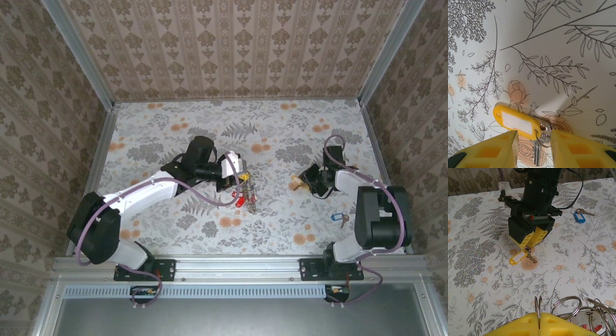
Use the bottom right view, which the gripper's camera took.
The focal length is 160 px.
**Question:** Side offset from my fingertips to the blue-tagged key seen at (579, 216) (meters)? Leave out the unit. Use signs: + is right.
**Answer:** 0.113

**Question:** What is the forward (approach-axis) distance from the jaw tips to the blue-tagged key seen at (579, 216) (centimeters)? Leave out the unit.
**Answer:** 35.9

